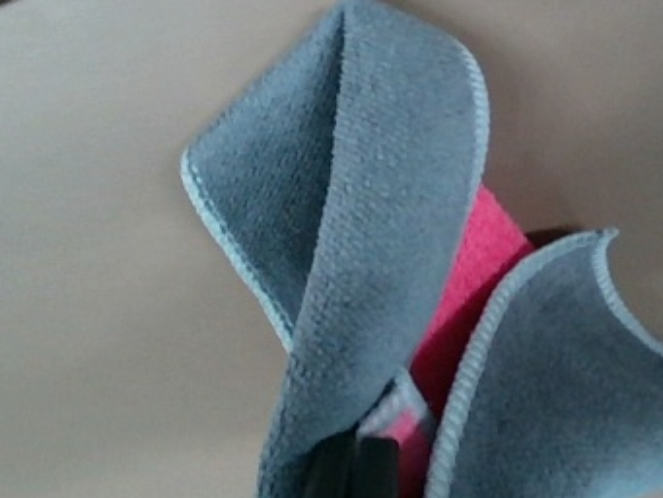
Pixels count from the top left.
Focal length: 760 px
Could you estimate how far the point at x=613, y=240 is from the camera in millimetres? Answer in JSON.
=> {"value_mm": 238}
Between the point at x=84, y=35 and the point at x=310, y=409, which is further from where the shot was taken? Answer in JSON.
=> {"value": "point at x=84, y=35"}
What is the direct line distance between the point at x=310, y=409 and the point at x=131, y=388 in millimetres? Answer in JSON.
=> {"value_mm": 141}
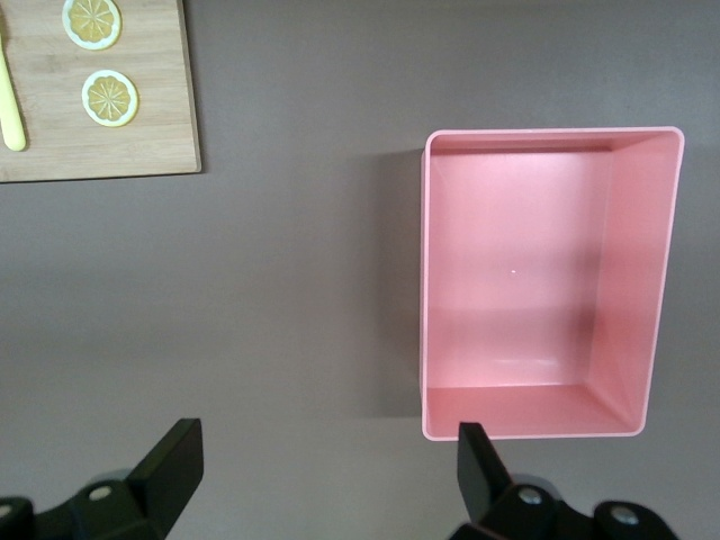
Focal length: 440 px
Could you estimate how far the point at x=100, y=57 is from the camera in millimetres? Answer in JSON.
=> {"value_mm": 463}
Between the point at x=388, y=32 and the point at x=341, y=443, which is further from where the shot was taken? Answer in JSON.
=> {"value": "point at x=341, y=443"}
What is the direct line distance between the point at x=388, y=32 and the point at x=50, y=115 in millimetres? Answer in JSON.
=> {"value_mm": 384}
